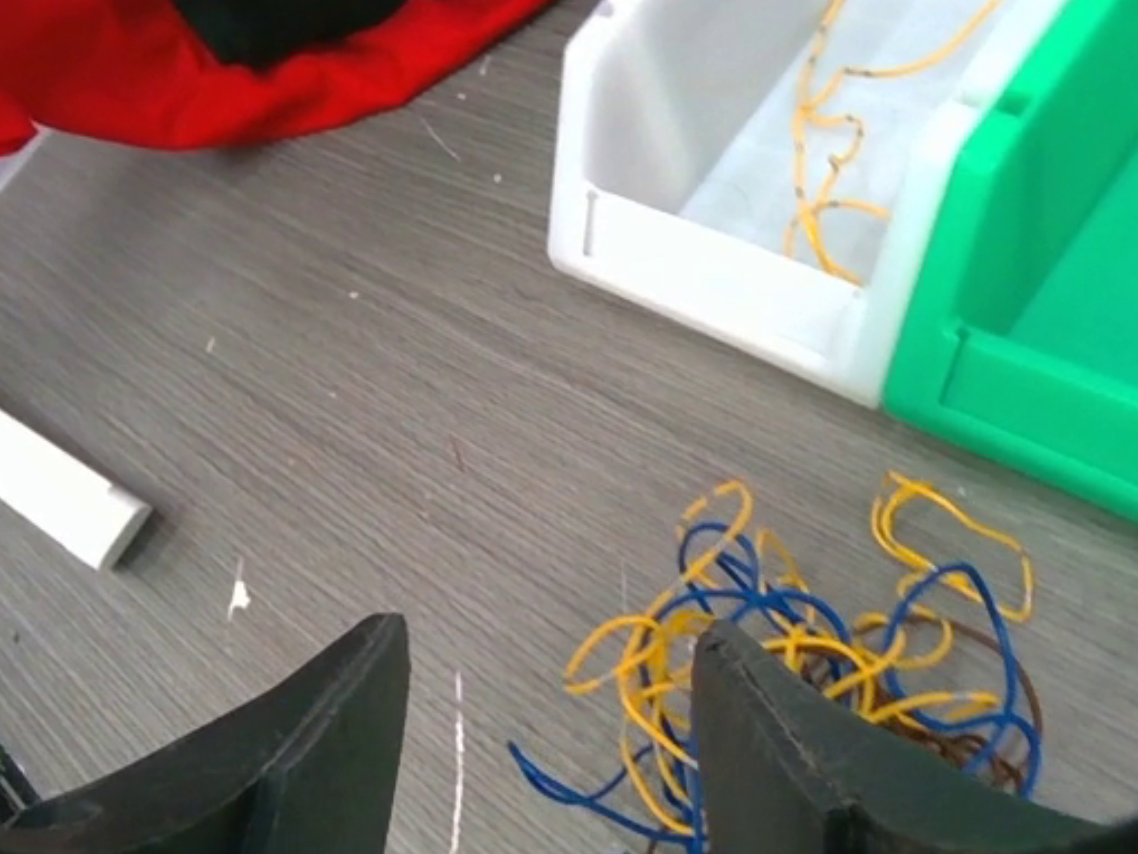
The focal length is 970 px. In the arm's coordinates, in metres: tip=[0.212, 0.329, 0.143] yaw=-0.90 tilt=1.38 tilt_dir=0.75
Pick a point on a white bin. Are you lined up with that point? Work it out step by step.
White bin: at (676, 137)
Where the gripper would land if lowered vertically: (728, 805)
Error right in the image ≈ 0.008 m (as if seen from straight overhead; perspective puts the point's pixel left of the landing spot)
Error up in the image ≈ 0.207 m
Image right, in the arm's axes = (cos(yaw), sin(yaw)) = (cos(-0.90), sin(-0.90)) = (0.622, -0.783)
Image up, in the arm's axes = (-sin(yaw), cos(yaw)) = (0.783, 0.622)
Move = error right × image right + error up × image up = 0.008 × (0.622, -0.783) + 0.207 × (0.783, 0.622) = (0.167, 0.122) m
New position = tip + move = (0.212, 0.329) + (0.167, 0.122) = (0.379, 0.451) m
Length of the move = √(0.167² + 0.122²) = 0.207 m
Lined up (within 0.02 m)? 0.207 ≥ 0.02, so no
